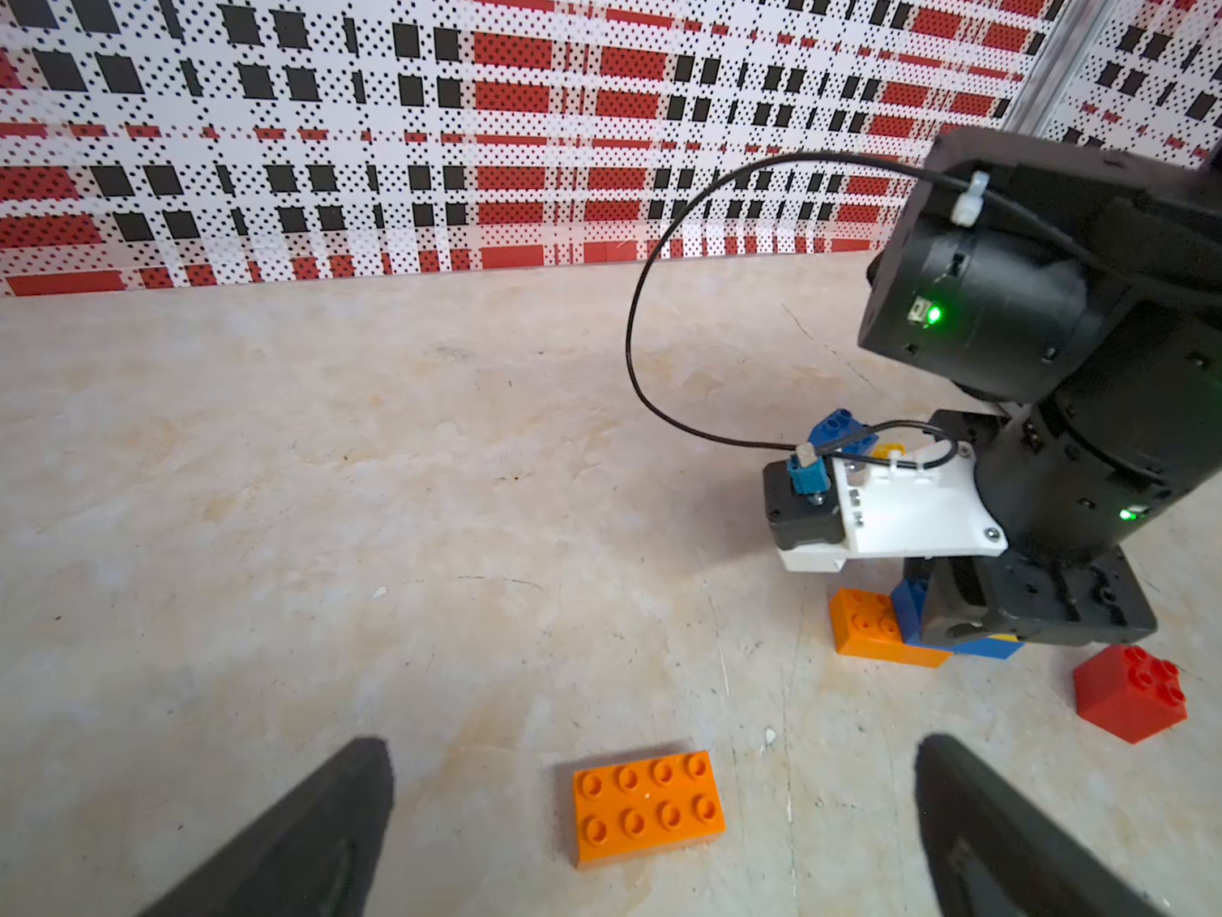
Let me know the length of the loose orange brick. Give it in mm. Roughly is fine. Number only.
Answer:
62
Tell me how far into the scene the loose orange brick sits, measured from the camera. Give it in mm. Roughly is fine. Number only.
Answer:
233
